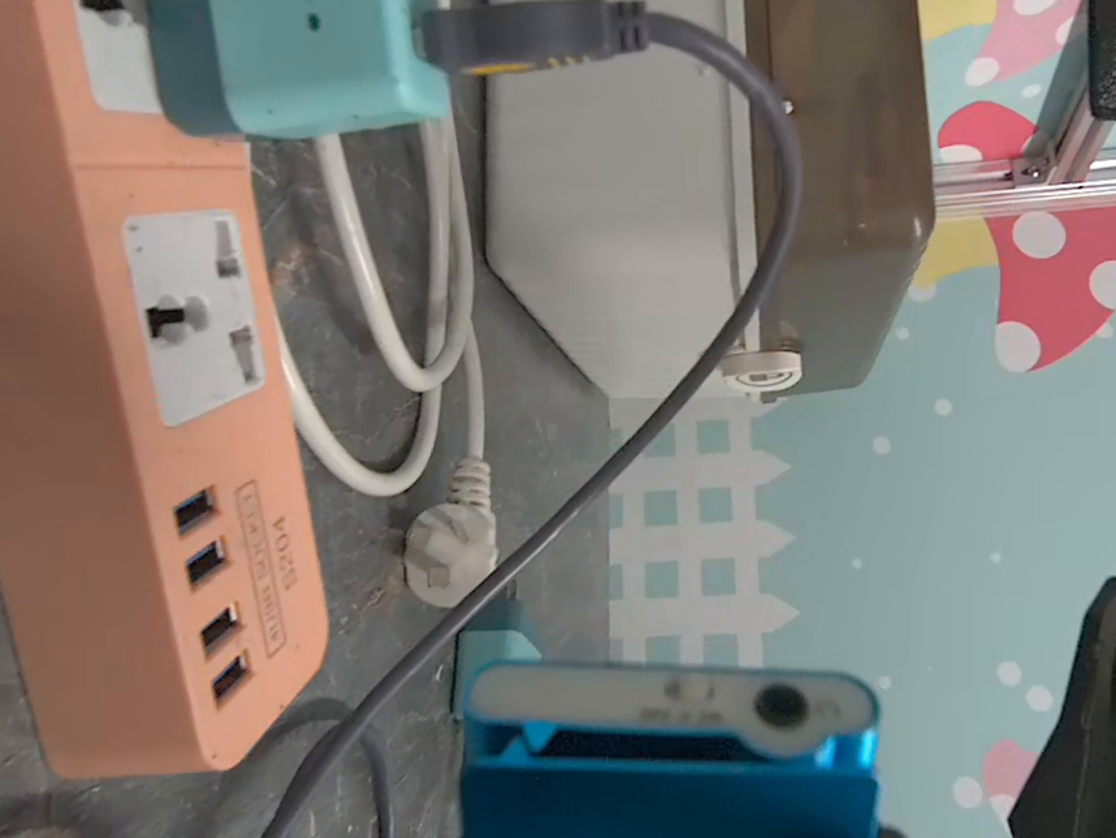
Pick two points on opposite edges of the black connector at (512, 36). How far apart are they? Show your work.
Actual size ≈ 3.8 cm
Endpoints: (423, 47), (644, 22)
Size in pixels = √((644 − 423)² + (47 − 22)²) = 222 px
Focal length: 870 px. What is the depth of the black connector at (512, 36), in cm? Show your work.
Depth = focal length × actual size / size in pixels = 870 × 3.8 / 222 = 14.9 cm
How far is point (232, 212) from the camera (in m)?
0.172
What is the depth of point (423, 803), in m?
0.319
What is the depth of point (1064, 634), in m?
0.698
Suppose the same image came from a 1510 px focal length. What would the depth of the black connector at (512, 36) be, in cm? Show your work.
Depth = focal length × actual size / size in pixels = 1510 × 3.8 / 222 = 25.8 cm
